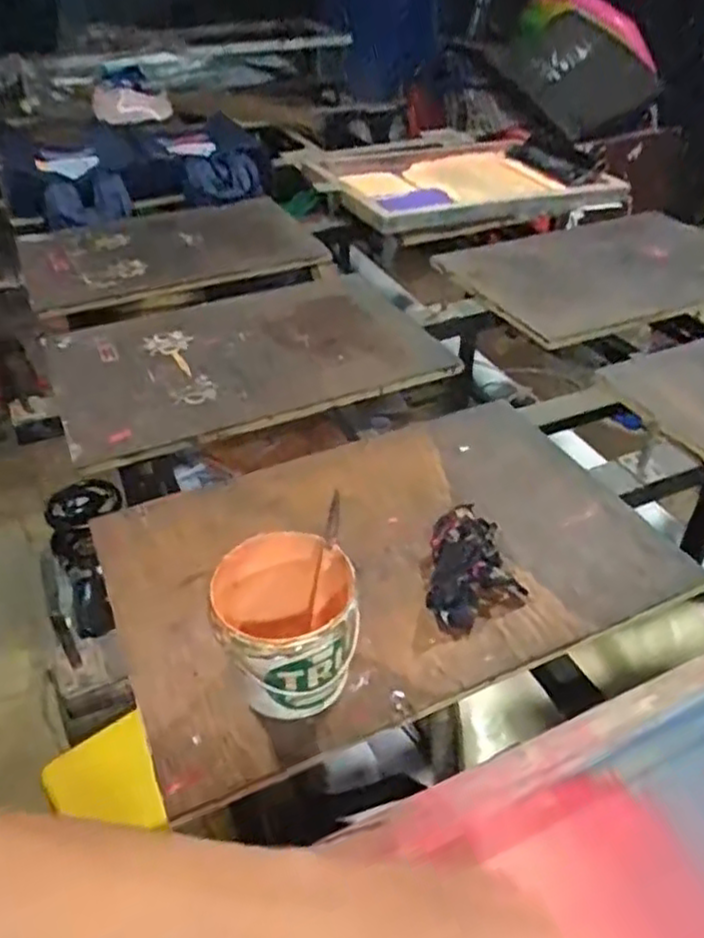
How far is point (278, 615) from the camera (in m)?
0.58
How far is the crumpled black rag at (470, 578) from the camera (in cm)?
76.7
